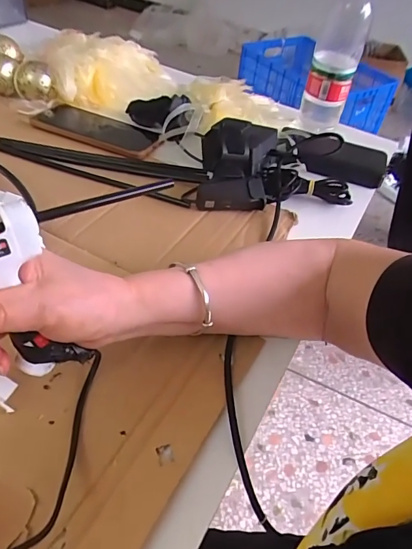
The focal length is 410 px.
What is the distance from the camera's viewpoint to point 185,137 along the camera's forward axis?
0.56m

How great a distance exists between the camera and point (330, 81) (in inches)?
22.95

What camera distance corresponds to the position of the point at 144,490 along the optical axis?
0.867 ft

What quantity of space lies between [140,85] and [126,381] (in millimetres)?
553

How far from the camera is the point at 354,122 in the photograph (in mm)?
2028

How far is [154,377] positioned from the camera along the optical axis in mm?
326

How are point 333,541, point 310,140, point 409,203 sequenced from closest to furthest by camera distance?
point 333,541
point 310,140
point 409,203

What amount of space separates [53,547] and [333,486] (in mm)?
965

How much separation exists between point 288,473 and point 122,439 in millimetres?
891

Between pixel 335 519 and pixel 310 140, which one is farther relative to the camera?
pixel 310 140

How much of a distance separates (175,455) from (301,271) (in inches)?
6.59

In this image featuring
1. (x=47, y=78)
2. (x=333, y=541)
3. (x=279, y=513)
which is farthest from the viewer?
(x=279, y=513)

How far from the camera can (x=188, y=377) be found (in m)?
0.33

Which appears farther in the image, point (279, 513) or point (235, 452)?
point (279, 513)

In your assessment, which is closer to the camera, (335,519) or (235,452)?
(335,519)

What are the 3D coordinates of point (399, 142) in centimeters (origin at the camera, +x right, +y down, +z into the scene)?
(113.9, -77.4, 239.4)

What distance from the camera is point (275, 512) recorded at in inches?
38.40

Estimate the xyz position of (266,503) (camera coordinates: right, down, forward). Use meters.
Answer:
(0.148, 0.566, 0.984)

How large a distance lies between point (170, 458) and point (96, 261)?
0.697ft

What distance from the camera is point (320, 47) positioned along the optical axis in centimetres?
61.8

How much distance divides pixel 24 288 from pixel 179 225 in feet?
0.89

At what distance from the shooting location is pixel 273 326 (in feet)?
1.10

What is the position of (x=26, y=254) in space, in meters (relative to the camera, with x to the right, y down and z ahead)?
(-0.099, -0.011, 0.229)
